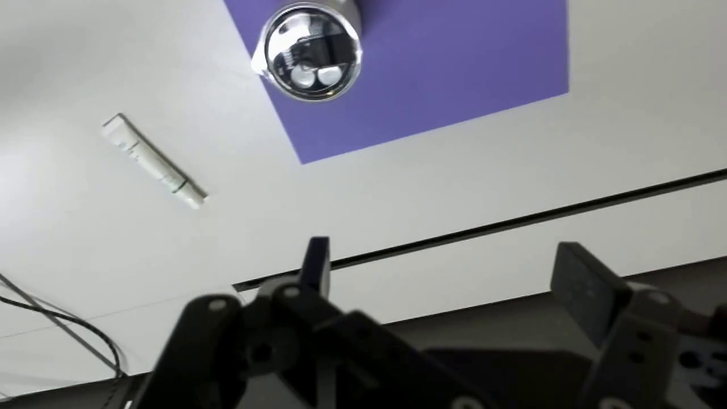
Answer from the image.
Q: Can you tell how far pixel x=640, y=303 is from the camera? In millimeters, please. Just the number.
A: 113
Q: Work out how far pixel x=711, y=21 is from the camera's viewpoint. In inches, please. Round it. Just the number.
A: 17
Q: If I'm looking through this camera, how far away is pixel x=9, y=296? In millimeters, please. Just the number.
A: 686
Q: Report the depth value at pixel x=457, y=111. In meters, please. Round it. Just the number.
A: 0.49
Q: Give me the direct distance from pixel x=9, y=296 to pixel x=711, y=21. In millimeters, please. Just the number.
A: 1033
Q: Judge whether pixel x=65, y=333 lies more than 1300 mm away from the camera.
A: No
